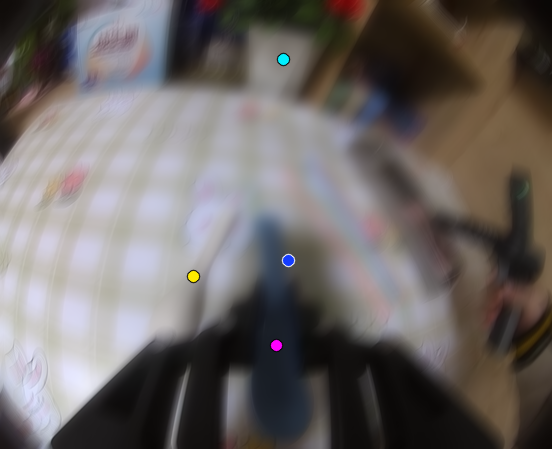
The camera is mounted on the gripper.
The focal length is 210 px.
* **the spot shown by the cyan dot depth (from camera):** 30.5 cm
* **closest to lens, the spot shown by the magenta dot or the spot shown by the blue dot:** The spot shown by the magenta dot
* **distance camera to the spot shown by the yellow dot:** 17.3 cm
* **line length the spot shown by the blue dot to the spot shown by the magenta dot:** 11.8 cm
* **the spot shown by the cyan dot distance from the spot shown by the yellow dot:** 39.5 cm
